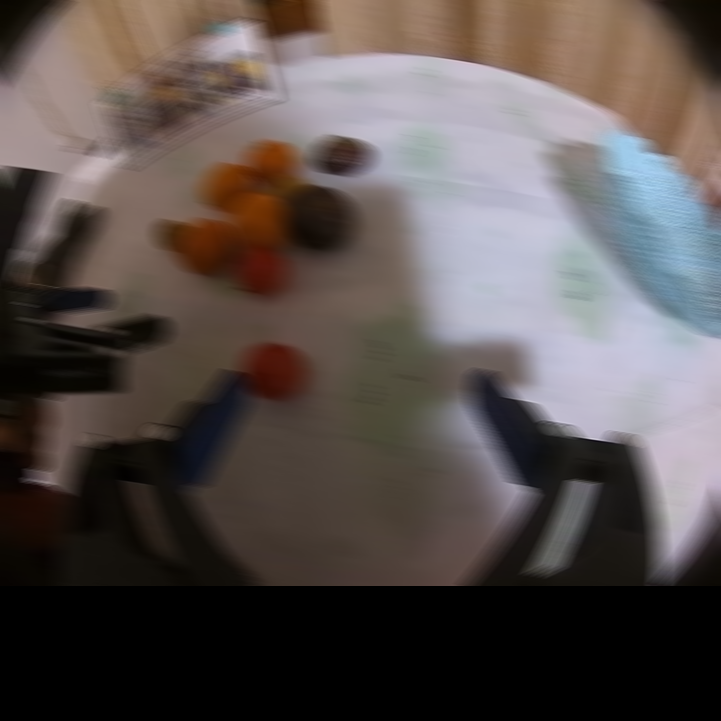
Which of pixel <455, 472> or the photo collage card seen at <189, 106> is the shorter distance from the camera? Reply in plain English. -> Pixel <455, 472> sits closer.
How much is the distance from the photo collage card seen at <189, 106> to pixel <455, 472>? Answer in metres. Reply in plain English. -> They're about 0.501 m apart.
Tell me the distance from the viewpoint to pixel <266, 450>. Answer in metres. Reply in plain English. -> Depth: 0.119 m.
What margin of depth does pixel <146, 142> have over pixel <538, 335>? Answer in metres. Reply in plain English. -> It's 0.170 m farther away.
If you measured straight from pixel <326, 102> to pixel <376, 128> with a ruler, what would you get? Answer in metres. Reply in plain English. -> Close to 0.100 m.
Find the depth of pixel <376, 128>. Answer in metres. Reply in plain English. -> Estimated at 0.230 m.
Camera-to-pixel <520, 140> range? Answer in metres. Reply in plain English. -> Maybe 0.207 m.
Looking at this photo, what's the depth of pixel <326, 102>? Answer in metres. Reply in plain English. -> The camera is 0.273 m from pixel <326, 102>.
